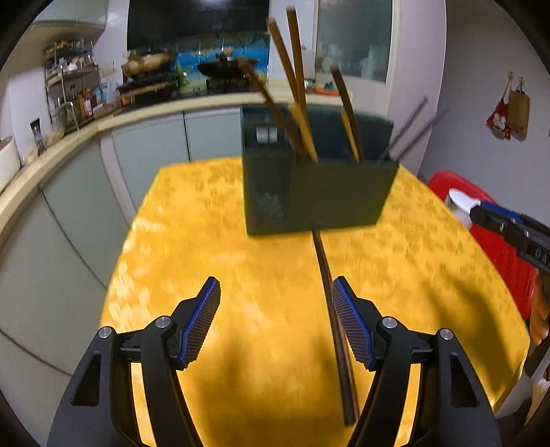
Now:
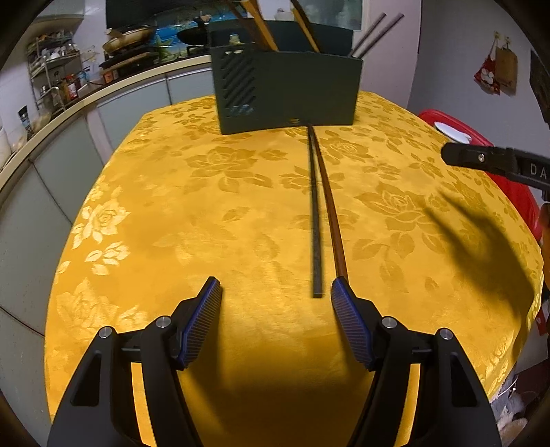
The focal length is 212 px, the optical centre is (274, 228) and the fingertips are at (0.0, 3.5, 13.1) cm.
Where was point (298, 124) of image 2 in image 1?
[324, 227]
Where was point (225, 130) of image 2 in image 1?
[251, 230]
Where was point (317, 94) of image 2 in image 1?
[348, 203]
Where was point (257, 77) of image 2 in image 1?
[292, 190]
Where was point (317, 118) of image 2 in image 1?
[343, 221]
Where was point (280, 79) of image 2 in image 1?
[315, 190]
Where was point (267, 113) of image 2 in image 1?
[297, 221]
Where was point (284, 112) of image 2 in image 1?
[313, 220]
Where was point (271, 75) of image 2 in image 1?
[307, 186]
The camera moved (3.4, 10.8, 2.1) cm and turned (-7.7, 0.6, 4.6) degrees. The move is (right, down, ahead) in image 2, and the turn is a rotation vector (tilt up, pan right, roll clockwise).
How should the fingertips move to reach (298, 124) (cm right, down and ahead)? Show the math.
Match in image 1: (324, 227)
Lens distortion: too large to triangulate
Estimated depth ≈ 28.2 cm
Right of the camera ≈ 3.5 cm
Down from the camera ≈ -15.1 cm
From the fingertips = (right, down, depth) − fingertips = (3.5, -15.1, 28.2) − (0.0, 3.5, 13.1) = (3.5, -18.6, 15.1) cm
Would the fingertips close on that exact spot? no
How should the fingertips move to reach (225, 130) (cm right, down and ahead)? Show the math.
Match in image 1: (251, 230)
Lens distortion: too large to triangulate
Estimated depth ≈ 26.4 cm
Right of the camera ≈ -6.7 cm
Down from the camera ≈ -13.5 cm
From the fingertips = (right, down, depth) − fingertips = (-6.7, -13.5, 26.4) − (0.0, 3.5, 13.1) = (-6.7, -17.0, 13.3) cm
Would the fingertips close on that exact spot? no
